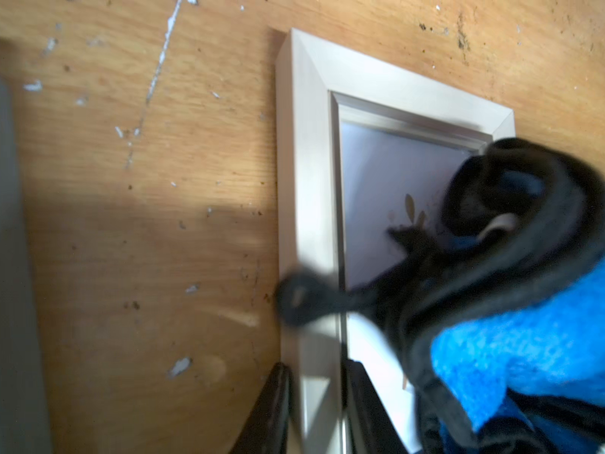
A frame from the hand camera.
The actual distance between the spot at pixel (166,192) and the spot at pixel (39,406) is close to 67 millimeters.
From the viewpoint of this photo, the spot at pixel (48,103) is 79 millimeters away.
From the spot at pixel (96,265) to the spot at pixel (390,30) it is 168 millimeters.
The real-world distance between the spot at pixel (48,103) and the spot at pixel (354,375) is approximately 122 millimeters.
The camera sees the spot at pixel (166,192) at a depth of 90 millimeters.
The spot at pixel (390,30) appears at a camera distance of 137 millimeters.
